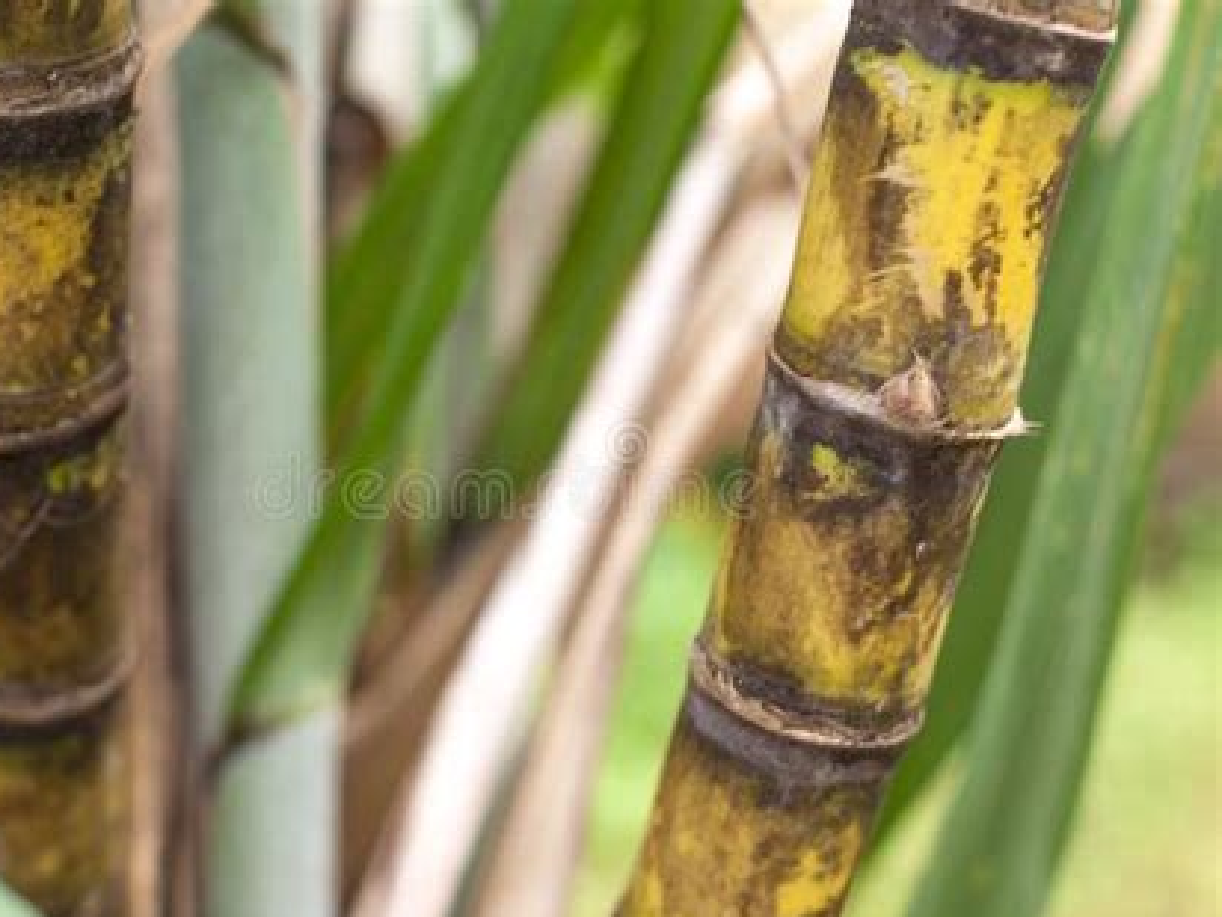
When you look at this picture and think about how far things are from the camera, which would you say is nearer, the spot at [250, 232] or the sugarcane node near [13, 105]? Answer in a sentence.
Weighing the spot at [250, 232] against the sugarcane node near [13, 105] for camera distance, the nearer is the sugarcane node near [13, 105].

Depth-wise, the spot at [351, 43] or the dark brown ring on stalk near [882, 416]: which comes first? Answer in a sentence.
Comparing how far the spot at [351, 43] and the dark brown ring on stalk near [882, 416] are from the camera, the nearer is the dark brown ring on stalk near [882, 416].

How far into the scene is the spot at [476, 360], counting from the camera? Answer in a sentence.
The image puts the spot at [476, 360] at a depth of 778 mm.

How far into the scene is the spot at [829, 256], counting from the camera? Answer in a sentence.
From where the picture was taken, the spot at [829, 256] is about 483 mm away.

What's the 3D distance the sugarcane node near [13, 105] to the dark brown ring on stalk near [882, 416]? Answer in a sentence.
Measured point to point, the sugarcane node near [13, 105] and the dark brown ring on stalk near [882, 416] are 149 mm apart.

